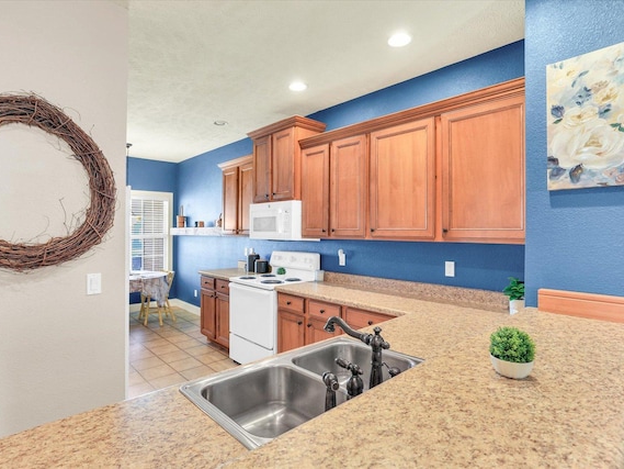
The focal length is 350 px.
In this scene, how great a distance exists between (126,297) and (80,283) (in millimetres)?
270

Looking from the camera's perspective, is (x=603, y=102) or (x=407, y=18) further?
(x=407, y=18)

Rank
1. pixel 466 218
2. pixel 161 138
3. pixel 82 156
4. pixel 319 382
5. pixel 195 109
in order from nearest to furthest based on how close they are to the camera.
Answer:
pixel 319 382 < pixel 82 156 < pixel 466 218 < pixel 195 109 < pixel 161 138

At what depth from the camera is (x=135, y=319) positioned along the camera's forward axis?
5.88 metres

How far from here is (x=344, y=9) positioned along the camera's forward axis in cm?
215

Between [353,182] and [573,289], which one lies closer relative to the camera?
[573,289]

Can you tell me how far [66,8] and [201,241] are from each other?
4.45m

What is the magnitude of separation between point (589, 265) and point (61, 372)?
110 inches

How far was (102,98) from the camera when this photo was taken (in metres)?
2.11

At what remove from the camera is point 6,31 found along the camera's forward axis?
1.82m

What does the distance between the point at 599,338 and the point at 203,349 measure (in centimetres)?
407

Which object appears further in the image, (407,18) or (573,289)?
(407,18)

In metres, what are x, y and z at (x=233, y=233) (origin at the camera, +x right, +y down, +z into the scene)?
(-1.10, -0.02, 4.89)

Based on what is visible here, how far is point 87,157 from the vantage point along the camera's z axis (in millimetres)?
2044

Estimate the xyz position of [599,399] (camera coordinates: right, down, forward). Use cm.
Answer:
(67, 39, 84)

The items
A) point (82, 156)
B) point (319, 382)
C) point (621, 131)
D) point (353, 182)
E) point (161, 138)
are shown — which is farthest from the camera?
point (161, 138)

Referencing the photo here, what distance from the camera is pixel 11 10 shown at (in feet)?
6.02

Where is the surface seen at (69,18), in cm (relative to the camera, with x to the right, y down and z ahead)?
(-139, -123, 200)

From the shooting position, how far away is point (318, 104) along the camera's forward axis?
3805 mm

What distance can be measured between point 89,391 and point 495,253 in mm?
2843

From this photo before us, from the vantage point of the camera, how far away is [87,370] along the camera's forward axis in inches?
81.6

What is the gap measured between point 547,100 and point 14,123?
8.95 ft

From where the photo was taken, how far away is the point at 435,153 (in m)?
2.61
